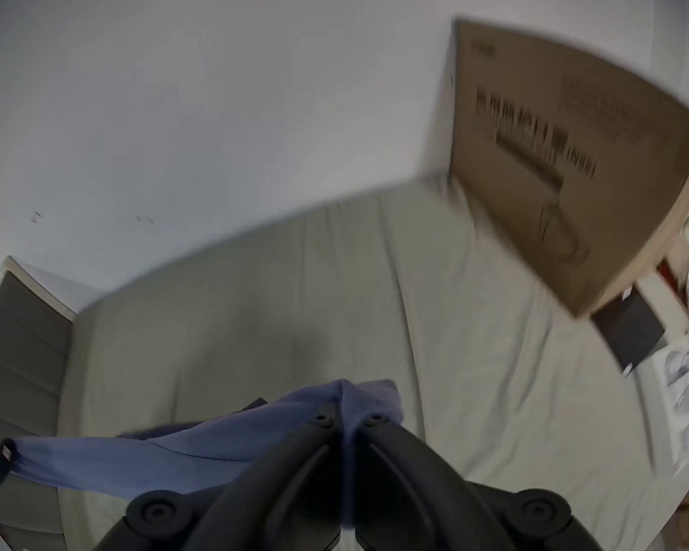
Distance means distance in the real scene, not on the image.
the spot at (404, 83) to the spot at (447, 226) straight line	0.39 m
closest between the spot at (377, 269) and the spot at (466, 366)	the spot at (466, 366)
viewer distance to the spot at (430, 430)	0.37 m
